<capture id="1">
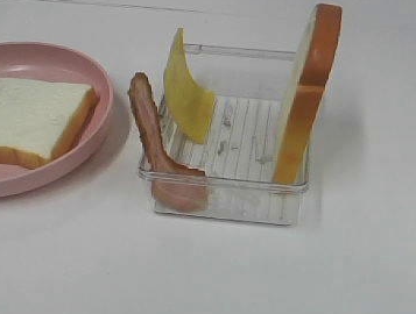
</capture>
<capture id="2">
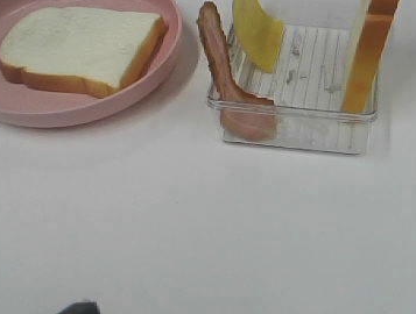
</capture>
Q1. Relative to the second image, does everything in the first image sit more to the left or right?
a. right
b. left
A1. b

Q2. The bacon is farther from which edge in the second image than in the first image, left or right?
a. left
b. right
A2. a

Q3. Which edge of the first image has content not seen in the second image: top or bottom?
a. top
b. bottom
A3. a

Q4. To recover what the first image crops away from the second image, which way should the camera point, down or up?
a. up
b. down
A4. b

